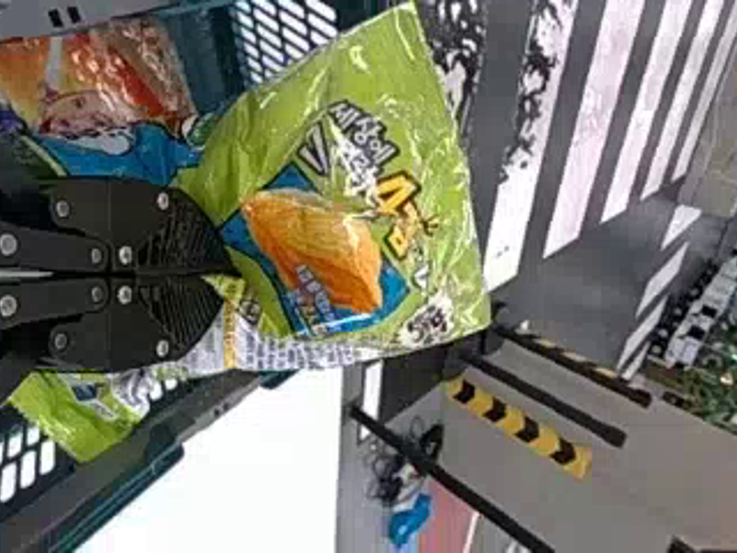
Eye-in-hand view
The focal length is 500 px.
> Estimate how far from the lens the spot at pixel <632, 503> is. Measure in m.
about 2.19 m
> Estimate how far from the lens the spot at pixel <710, 91> is. Measure in m.
about 4.76 m
> Estimate how far from the lens the spot at pixel <224, 459> is. Measure in m.
about 0.52 m
